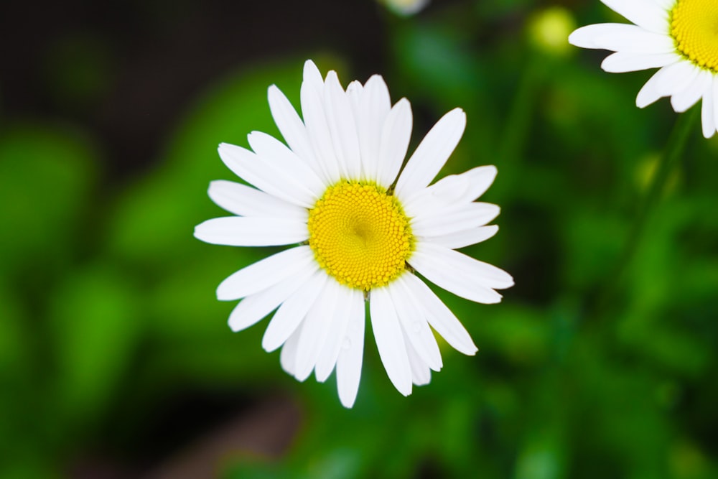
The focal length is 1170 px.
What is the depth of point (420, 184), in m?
0.154
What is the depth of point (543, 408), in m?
0.208
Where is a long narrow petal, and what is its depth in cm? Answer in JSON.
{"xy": [318, 122], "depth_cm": 15.3}
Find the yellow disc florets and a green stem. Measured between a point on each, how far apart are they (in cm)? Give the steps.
Yellow disc florets: at (360, 234), depth ~ 16.4 cm
Green stem: at (650, 200), depth ~ 16.7 cm
Gap across the image ~ 4.2 cm
Depth gap = 16.7 - 16.4 = 0.3 cm
Total distance = sqrt(gap across the image**2 + depth gap**2) = sqrt(4.2**2 + 0.3**2) = 4.2 cm
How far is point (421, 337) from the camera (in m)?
0.156
